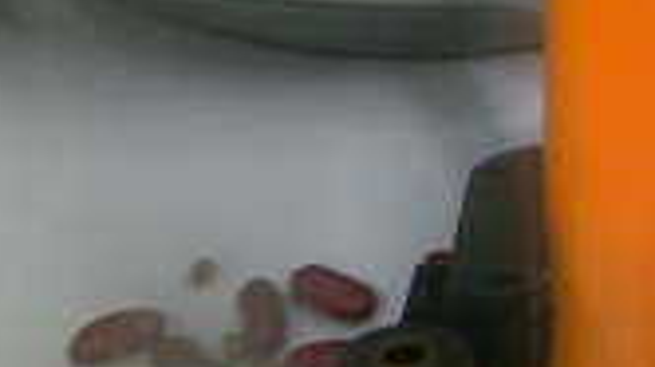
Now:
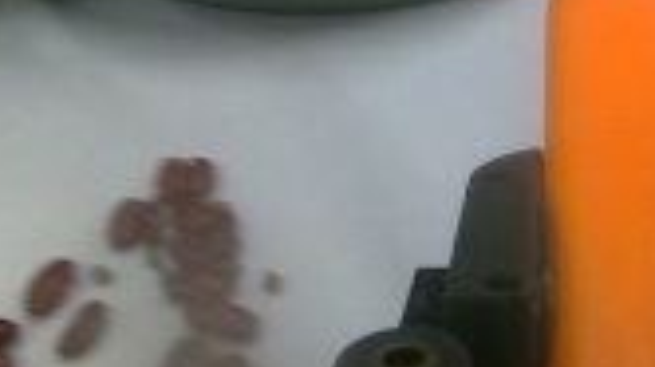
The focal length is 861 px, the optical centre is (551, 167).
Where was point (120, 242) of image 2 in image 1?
out of view
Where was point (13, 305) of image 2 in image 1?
out of view
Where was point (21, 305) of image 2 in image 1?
out of view
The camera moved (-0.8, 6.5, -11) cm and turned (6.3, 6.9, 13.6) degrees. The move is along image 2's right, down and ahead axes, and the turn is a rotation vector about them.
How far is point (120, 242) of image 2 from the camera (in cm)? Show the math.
Same point in image 1: out of view, so can't triangulate
Depth by eye ≈ 21.7 cm
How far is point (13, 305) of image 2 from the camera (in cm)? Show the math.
Same point in image 1: out of view, so can't triangulate
Depth by eye ≈ 20.2 cm
